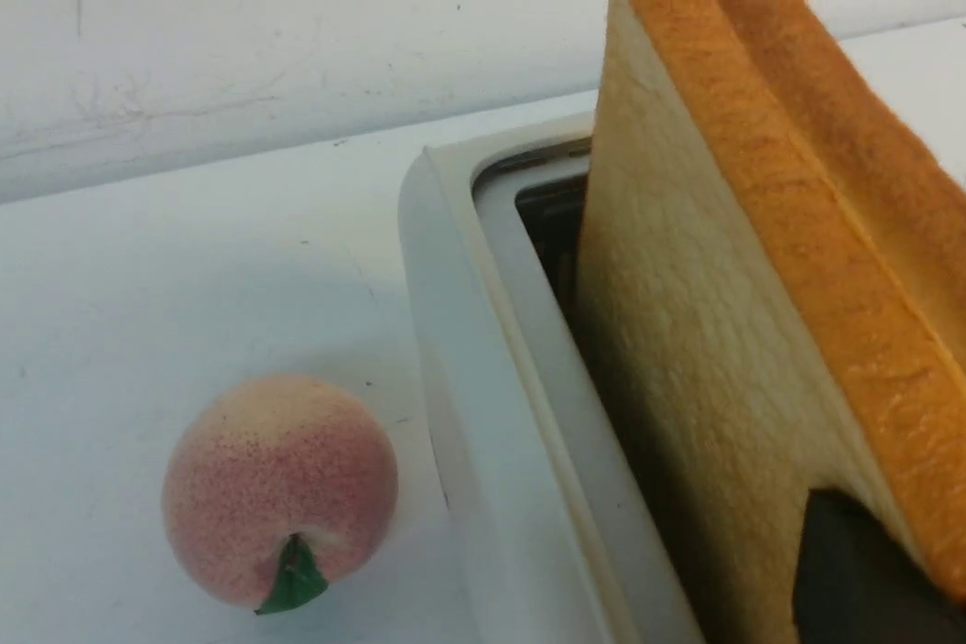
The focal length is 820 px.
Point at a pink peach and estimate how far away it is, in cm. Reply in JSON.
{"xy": [280, 491], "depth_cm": 26.7}
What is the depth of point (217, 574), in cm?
27.1
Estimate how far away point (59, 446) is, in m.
0.35
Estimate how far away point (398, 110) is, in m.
0.49
